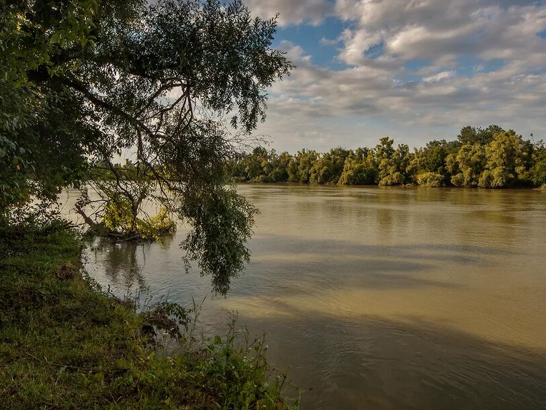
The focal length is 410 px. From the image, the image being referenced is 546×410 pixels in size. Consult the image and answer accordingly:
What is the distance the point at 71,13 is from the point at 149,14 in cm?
445

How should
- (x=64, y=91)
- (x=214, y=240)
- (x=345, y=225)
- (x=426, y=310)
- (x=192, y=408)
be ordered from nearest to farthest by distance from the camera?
(x=192, y=408) → (x=64, y=91) → (x=214, y=240) → (x=426, y=310) → (x=345, y=225)

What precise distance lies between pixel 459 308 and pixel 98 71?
11.7 m

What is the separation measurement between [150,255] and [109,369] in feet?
45.9

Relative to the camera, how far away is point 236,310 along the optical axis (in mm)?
11773

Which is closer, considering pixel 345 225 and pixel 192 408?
pixel 192 408

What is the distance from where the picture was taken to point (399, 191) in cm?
7219

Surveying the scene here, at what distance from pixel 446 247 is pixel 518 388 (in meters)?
14.0

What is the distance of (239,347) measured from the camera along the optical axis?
9.00 metres

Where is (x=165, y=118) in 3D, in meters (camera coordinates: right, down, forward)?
(-2.60, -2.10, 9.77)

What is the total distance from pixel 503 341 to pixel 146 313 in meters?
8.54

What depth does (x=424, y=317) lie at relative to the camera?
1160 centimetres

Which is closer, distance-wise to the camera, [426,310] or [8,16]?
[8,16]

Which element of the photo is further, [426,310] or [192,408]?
[426,310]

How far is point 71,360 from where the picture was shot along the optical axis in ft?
18.2

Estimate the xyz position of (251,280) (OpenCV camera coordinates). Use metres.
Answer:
(-0.78, 2.72, 15.11)

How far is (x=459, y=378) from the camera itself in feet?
27.3

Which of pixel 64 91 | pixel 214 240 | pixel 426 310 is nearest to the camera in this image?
pixel 64 91

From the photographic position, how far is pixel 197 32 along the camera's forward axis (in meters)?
8.83

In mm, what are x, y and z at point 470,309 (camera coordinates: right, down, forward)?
(5845, 3061, 12262)

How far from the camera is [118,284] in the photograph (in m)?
14.0

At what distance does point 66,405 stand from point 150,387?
105 centimetres

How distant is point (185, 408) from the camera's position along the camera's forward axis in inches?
190
